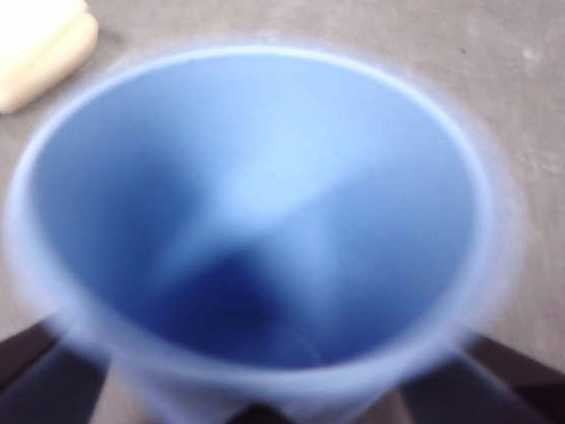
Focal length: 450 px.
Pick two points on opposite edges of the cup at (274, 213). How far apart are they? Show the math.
Actual size ≈ 7.2 cm
Edges: (117, 366), (409, 83)
Size in pixels = √((409 - 117)² + (366 - 83)²) = 407 px
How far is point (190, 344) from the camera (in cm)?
9.1
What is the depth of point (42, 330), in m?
0.083
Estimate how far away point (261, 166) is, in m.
0.119
